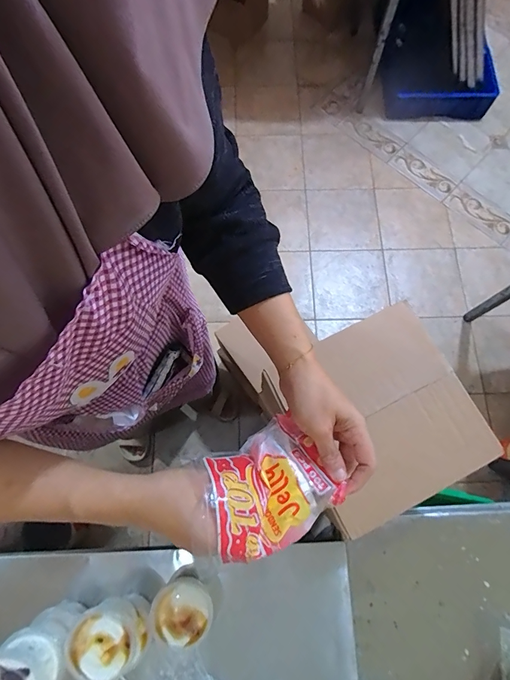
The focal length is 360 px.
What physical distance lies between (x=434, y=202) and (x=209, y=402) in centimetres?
131.1

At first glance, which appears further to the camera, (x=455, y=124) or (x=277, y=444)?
(x=455, y=124)

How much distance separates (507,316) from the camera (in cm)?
142.5

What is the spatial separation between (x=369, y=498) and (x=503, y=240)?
5.149 ft

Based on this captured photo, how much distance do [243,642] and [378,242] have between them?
141.7 cm

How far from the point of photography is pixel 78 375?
0.257m

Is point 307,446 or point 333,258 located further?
point 333,258

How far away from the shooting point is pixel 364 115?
1740mm

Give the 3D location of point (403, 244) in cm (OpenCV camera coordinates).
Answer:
(62.8, -40.3, 150.6)

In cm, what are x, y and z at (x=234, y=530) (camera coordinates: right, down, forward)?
(-1.7, 16.1, 30.1)

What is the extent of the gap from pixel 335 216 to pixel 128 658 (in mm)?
1541

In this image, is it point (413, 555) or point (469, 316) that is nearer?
point (413, 555)

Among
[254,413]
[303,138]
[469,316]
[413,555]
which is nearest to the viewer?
[413,555]

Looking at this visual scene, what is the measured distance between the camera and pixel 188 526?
296 mm

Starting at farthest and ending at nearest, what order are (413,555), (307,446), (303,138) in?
(303,138) > (413,555) > (307,446)

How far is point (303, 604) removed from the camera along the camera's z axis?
1.590ft

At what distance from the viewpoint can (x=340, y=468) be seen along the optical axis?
0.339 m

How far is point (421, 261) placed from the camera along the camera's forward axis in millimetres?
1486

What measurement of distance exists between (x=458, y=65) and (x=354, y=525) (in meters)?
2.112

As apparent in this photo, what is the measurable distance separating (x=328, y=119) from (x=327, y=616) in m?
1.930

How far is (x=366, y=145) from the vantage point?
67.18 inches

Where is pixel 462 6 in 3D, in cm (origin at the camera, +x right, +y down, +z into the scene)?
(80.6, -129.4, 138.6)

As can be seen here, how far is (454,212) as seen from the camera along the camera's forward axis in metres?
1.581
